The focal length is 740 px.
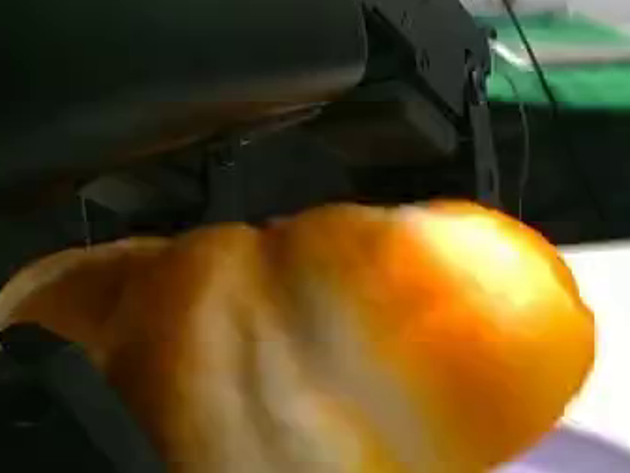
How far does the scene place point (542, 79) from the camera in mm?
758

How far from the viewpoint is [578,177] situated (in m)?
0.787

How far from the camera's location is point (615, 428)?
306mm

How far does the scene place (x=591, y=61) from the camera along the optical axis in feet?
2.634

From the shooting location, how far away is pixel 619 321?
406mm

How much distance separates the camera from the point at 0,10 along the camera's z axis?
61 mm
